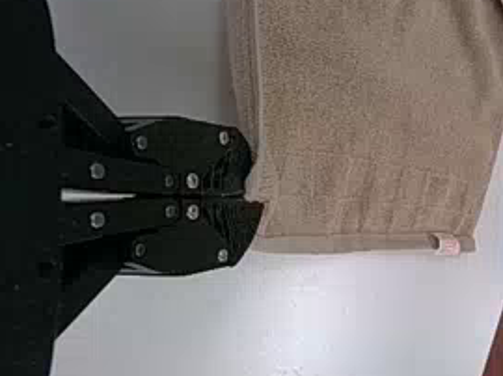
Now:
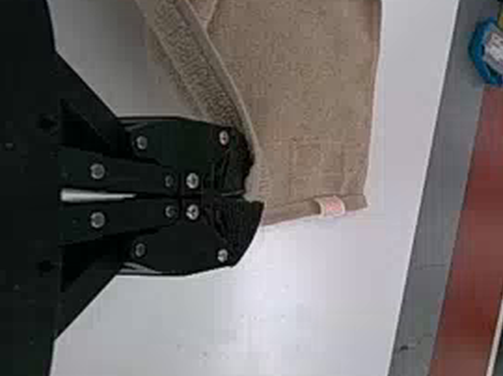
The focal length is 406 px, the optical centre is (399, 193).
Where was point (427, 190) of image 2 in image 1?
hidden
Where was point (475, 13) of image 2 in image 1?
out of view
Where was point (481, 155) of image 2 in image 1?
out of view
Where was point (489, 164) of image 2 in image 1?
out of view
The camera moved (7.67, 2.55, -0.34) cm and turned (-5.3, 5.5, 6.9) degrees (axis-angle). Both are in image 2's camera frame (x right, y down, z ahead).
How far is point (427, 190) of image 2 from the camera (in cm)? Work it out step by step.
Match in image 1: hidden, so can't triangulate
Estimated depth: about 194.3 cm
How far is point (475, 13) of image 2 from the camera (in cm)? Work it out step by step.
Match in image 1: out of view, so can't triangulate
Estimated depth: about 202.5 cm
